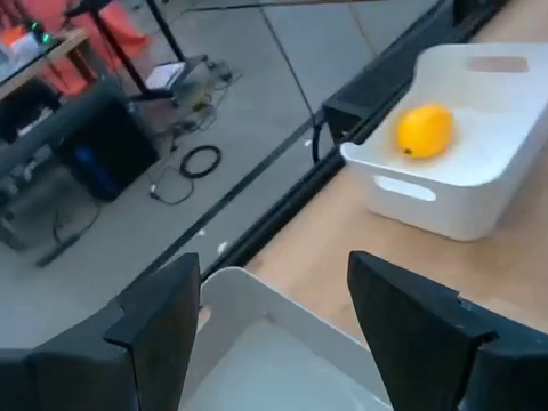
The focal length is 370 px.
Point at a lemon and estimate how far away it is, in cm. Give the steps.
Location: (424, 131)
Edge pixels: (396, 131), (453, 131)
Apparent size = 453 - 396 = 57 px
Real size ≈ 5.9 cm
Distance = focal length * real size / apparent size = 370 * 5.9 / 57 = 38.3 cm
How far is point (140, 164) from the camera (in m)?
2.399
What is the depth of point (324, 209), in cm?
42.7
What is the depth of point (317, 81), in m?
2.306
